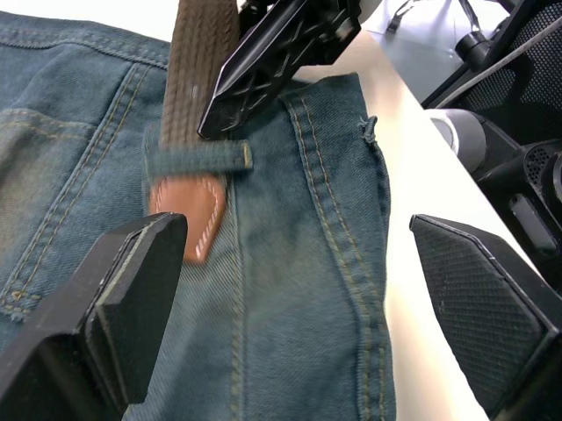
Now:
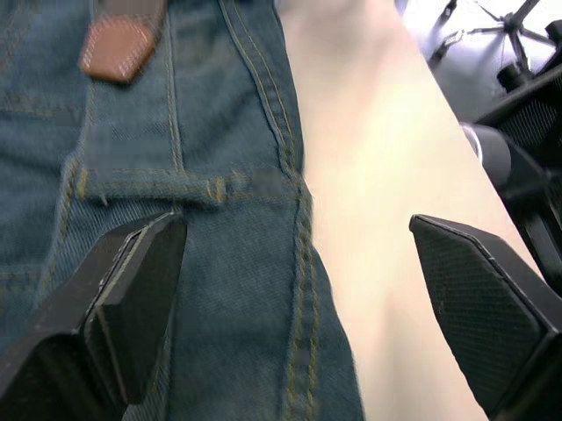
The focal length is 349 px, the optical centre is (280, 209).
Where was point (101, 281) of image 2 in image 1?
on the gripper
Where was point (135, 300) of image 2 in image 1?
on the gripper
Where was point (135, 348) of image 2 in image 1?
on the gripper
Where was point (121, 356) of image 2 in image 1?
on the gripper
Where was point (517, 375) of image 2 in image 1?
on the gripper
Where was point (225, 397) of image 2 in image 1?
out of view
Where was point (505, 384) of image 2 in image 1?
on the gripper
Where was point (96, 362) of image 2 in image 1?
on the gripper
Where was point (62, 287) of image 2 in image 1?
on the gripper
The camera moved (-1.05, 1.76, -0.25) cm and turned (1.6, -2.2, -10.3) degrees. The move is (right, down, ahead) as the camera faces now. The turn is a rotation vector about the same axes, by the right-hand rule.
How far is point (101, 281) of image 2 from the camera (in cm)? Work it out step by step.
Same point in image 1: it moves with the camera, so can't triangulate
Estimated depth ≈ 6.2 cm
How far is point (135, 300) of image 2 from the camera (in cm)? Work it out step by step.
Same point in image 1: it moves with the camera, so can't triangulate
Estimated depth ≈ 6.5 cm
